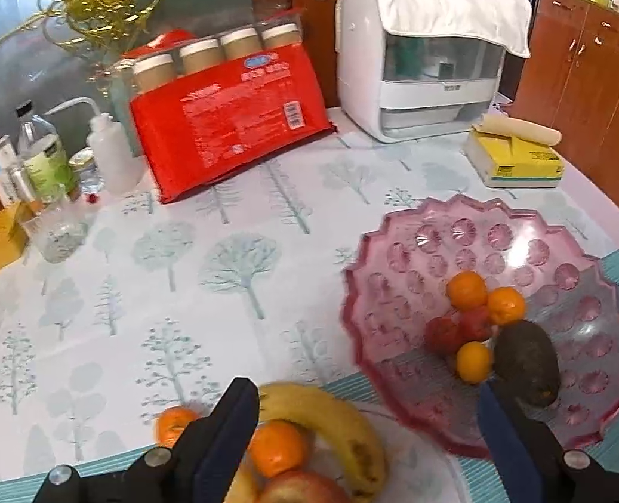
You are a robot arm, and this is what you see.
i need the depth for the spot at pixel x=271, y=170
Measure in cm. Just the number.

53.3

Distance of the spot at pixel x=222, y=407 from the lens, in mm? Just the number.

96

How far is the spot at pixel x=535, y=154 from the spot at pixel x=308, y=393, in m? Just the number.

0.459

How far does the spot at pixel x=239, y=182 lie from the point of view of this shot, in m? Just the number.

0.519

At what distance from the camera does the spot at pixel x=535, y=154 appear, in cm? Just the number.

45.6

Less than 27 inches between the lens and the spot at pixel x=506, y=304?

Yes.

